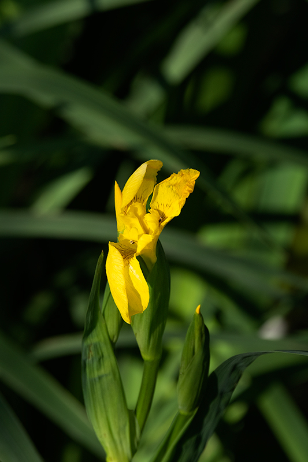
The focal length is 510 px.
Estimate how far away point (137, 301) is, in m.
0.238
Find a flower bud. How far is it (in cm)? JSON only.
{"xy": [193, 365], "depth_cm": 26.3}
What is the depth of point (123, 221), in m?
0.247
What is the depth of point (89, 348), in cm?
26.9
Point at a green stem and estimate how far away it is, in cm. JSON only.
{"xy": [147, 391], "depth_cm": 26.3}
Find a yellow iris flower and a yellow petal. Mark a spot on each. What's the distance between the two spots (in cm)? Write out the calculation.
Yellow iris flower: at (141, 231), depth ≈ 24.4 cm
Yellow petal: at (126, 280), depth ≈ 23.7 cm
Gap in the image plane ≈ 2.4 cm
Depth gap = 24.4 − 23.7 = 0.7 cm
Total distance = √(gap in the image plane² + depth gap²) = √(2.4² + 0.7²) = 2.5 cm
